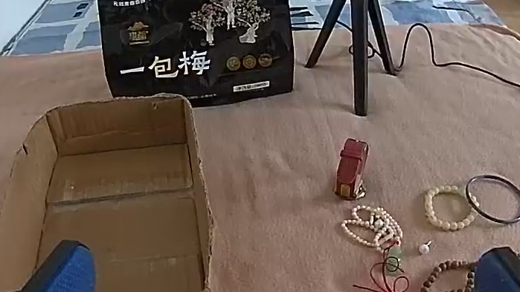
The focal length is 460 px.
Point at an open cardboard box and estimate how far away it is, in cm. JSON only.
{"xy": [122, 221], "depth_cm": 40.8}
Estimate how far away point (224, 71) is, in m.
0.569
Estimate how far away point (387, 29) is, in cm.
77.0
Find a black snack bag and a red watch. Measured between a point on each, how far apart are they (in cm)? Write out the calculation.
Black snack bag: pixel (196, 38), depth ~ 55.5 cm
Red watch: pixel (352, 166), depth ~ 42.0 cm
Gap across the image ~ 22.2 cm
Depth gap = 55.5 - 42.0 = 13.5 cm
Total distance = sqrt(gap across the image**2 + depth gap**2) = sqrt(22.2**2 + 13.5**2) = 26.0 cm
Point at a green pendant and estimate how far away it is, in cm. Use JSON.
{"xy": [393, 261], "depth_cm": 38.0}
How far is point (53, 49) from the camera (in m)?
0.751
